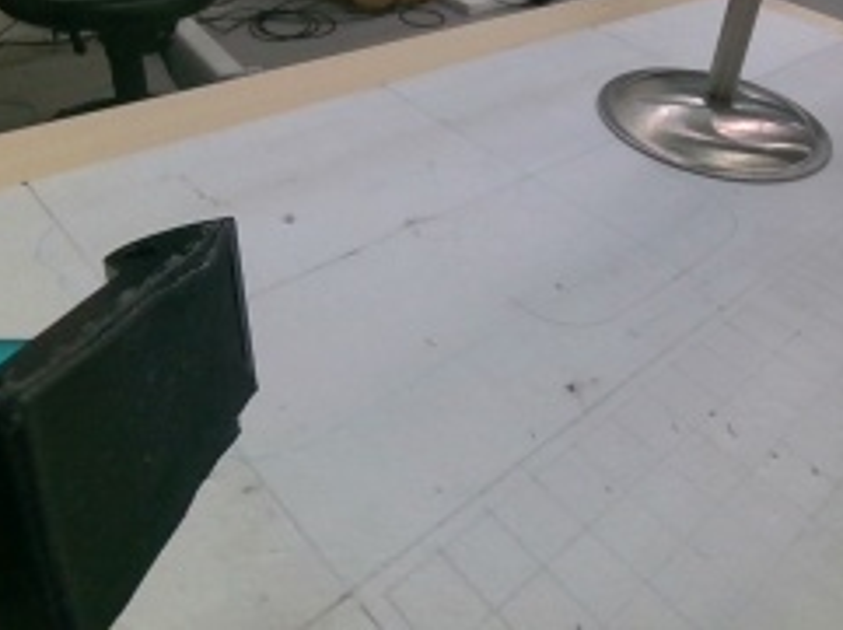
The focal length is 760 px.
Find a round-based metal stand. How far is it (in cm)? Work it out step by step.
Location: (750, 138)
Opposite edges: (599, 99), (830, 153)
Size in the image = sqrt((830 - 599)^2 + (153 - 99)^2) = 237 px
True size: about 14.7 cm
Depth = focal length * true size / size in the image = 760 * 14.7 / 237 = 47.1 cm
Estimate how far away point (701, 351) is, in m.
0.31
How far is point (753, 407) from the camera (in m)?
0.29
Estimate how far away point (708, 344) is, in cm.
31.3
